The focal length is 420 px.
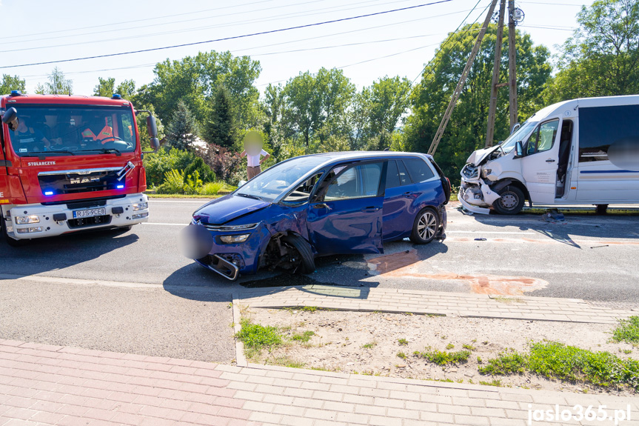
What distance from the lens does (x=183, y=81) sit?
7906 centimetres

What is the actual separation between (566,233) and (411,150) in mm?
33934

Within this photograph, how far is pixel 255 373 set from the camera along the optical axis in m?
3.54

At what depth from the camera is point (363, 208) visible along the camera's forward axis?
254 inches

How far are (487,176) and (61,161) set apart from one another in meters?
9.49

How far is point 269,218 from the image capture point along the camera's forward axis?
230 inches

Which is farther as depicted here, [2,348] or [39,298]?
[39,298]

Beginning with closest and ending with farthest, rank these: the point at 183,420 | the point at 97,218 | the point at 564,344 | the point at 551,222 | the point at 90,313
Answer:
the point at 183,420, the point at 564,344, the point at 90,313, the point at 97,218, the point at 551,222

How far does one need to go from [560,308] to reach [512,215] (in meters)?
6.28

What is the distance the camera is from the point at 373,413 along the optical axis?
9.71 ft

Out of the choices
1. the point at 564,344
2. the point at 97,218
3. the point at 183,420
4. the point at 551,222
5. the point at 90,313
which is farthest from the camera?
the point at 551,222

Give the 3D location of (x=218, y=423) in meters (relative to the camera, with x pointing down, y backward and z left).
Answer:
(1.47, -2.91, 0.71)

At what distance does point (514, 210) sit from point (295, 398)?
914 cm

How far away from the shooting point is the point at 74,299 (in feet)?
17.7

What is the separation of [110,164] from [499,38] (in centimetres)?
1619

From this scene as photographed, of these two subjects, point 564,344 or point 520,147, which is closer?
point 564,344

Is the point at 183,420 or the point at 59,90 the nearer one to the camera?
the point at 183,420

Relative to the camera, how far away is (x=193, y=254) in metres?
6.15

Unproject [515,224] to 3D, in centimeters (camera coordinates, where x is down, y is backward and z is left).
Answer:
(27, -957, -451)

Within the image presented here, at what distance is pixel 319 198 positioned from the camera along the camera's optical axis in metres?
6.26

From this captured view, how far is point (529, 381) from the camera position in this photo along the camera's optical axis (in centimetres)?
336

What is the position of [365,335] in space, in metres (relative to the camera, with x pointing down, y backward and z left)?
(1.24, -4.24, -0.47)

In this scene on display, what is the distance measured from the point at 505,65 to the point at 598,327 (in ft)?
126
